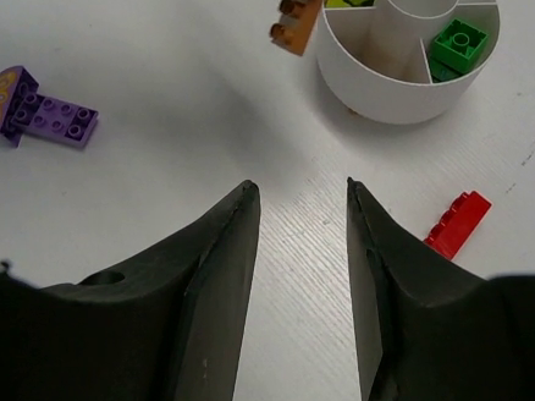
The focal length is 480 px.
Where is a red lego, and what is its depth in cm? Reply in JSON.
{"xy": [457, 224], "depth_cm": 38.2}
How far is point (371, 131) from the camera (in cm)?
44.3
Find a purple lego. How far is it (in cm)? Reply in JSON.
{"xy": [14, 110], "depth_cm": 40.0}
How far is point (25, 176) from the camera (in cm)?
39.6
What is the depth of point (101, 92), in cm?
43.4
